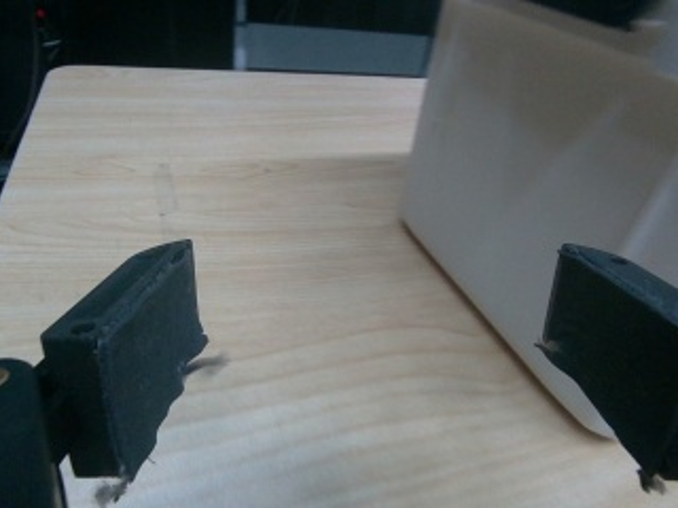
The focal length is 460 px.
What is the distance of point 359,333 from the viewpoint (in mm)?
193

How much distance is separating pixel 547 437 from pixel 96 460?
0.15 metres

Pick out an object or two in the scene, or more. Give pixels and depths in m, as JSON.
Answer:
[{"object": "box wall", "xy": [600, 191], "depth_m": 0.150}]

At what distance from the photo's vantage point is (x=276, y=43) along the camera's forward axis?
1.49m

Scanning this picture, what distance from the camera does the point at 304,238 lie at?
0.794 feet

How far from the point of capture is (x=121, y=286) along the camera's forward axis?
0.08m

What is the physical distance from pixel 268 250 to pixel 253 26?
4.707 feet

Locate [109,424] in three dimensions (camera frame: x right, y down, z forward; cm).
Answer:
(-3.4, 2.5, 6.6)

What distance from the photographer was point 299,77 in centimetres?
46.0

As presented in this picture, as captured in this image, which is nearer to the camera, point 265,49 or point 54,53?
point 54,53

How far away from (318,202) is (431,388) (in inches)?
5.34

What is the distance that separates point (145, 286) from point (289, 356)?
0.11 m

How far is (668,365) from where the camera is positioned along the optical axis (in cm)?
7.0

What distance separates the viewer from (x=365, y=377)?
0.575 feet

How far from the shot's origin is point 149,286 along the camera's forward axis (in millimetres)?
78

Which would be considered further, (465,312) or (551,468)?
(465,312)

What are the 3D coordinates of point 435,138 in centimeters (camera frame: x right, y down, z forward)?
(4.6, -5.5, 22.2)
